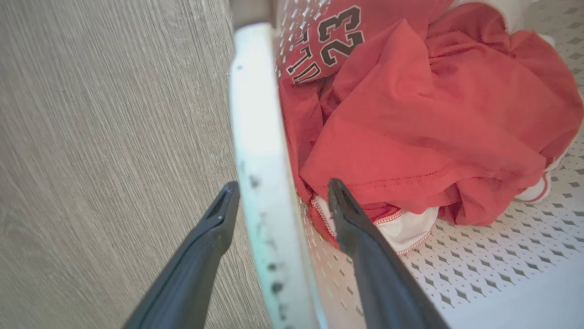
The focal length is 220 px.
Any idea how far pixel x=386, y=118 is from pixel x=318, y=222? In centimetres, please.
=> 9.4 centimetres
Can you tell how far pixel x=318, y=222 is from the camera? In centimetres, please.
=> 17.6 centimetres
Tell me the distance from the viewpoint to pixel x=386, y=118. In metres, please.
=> 0.129 metres
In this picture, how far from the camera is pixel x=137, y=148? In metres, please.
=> 0.198 metres
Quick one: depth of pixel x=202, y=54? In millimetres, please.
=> 196 millimetres
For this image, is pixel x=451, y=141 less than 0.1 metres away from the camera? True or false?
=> False
